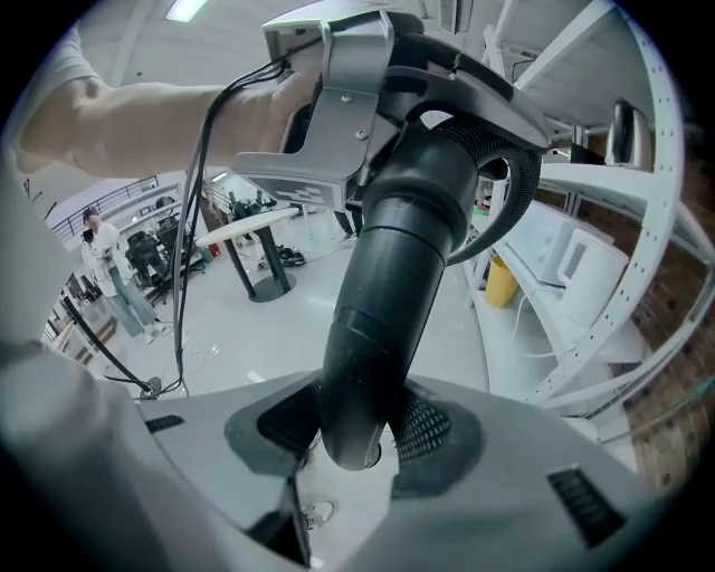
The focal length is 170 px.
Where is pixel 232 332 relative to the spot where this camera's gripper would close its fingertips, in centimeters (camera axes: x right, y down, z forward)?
(-105.1, 30.9, 113.3)

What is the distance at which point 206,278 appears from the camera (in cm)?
224.3

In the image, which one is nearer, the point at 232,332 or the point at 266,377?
the point at 266,377

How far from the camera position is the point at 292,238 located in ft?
10.878

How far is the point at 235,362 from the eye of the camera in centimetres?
99.1

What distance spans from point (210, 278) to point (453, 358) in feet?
10.686

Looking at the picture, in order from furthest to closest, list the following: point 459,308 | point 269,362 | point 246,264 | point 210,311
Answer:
point 246,264, point 210,311, point 459,308, point 269,362

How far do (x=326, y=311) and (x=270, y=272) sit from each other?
3.963 ft

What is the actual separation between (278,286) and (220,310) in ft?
2.259

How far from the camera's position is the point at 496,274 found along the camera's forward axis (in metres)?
0.848

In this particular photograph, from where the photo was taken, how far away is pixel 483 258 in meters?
1.015

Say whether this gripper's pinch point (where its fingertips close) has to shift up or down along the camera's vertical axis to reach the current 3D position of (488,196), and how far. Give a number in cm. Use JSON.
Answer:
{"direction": "up", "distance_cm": 123.3}

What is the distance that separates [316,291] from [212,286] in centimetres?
169.2

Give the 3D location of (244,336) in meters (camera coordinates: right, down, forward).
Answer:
(-0.906, 0.377, 1.193)

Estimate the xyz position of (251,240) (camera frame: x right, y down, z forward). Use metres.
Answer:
(-2.236, -1.056, 3.208)

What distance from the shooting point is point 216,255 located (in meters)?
3.189

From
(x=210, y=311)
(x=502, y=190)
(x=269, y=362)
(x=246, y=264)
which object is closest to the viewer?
(x=502, y=190)

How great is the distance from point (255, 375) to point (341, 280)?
1.152m

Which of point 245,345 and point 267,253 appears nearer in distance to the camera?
point 245,345

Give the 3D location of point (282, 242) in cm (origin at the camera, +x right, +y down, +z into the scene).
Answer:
(-147.4, -93.3, 312.8)

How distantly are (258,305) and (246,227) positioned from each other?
0.758 metres

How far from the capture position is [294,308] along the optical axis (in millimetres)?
1436

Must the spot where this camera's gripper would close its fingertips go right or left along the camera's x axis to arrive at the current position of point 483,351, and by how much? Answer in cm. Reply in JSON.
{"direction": "right", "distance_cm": 81.4}

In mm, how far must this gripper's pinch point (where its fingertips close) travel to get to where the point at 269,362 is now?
1141

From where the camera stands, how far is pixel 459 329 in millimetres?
1073

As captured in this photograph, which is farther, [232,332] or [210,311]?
[210,311]

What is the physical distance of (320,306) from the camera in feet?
4.708
